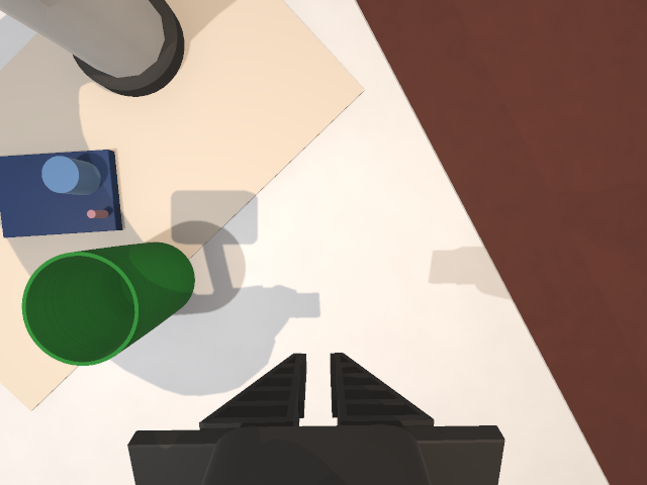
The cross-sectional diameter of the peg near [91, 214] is 0.3 in.
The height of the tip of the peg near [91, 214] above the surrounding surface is 0.8 in.
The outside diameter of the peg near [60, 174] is 1.1 in.
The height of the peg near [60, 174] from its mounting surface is 1.2 in.
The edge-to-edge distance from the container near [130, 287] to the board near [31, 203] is 0.8 in.
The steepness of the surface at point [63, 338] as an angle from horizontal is 90°.
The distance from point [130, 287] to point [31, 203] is 6.9 in.
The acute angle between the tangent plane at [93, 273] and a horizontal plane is 89°.
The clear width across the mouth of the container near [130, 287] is 2.6 in.
